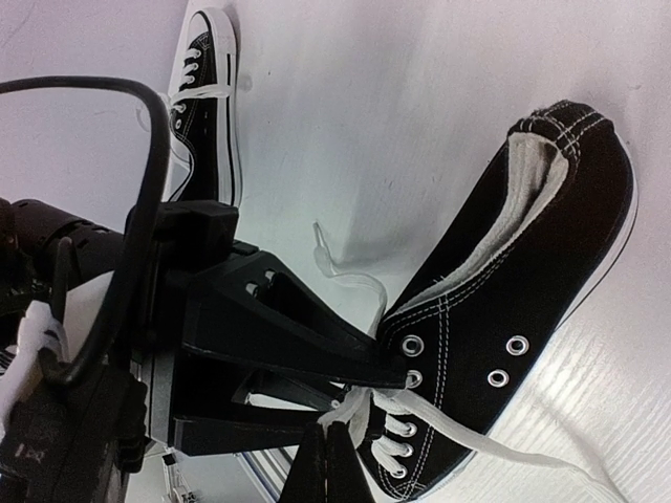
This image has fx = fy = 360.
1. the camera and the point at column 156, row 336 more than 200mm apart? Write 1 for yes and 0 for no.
0
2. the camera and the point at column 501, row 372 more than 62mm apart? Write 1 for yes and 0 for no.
1
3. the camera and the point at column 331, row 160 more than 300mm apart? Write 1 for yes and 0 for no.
0
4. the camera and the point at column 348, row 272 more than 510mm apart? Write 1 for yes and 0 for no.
0
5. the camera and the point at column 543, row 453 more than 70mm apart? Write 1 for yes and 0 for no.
1
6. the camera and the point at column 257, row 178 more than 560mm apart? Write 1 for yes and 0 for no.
0
